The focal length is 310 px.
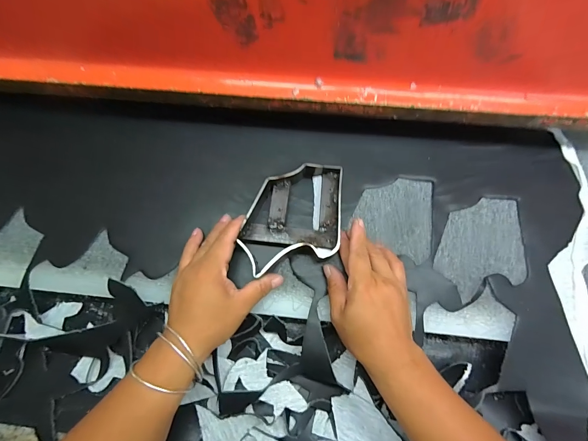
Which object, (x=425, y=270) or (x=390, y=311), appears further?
(x=425, y=270)

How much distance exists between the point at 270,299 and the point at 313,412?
0.131 meters

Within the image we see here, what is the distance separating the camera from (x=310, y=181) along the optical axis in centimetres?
39.2

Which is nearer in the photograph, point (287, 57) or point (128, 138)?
point (287, 57)

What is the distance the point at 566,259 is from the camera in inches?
14.26

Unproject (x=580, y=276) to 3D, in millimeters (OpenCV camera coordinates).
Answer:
(332, 65, 354)

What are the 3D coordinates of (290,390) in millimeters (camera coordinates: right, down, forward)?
(-4, 182, 327)

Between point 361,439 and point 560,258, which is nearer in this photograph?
point 361,439

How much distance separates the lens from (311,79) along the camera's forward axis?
349mm

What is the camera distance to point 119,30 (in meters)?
0.322

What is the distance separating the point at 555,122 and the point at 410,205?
0.596 feet

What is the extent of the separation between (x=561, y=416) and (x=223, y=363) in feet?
1.168

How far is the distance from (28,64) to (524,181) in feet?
2.055

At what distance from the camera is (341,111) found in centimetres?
36.3

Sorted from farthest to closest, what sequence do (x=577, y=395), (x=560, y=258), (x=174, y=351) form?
(x=560, y=258), (x=577, y=395), (x=174, y=351)

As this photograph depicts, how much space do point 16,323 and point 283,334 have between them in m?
0.288

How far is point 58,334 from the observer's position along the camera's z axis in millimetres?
329

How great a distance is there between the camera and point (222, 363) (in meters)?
0.352

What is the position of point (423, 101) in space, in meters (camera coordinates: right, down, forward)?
(0.147, -0.135, 0.348)

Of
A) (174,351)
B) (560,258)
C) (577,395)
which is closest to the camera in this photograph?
(174,351)

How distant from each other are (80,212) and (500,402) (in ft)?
1.807

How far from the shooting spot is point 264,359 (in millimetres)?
348

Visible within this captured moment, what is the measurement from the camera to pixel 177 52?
0.330 metres
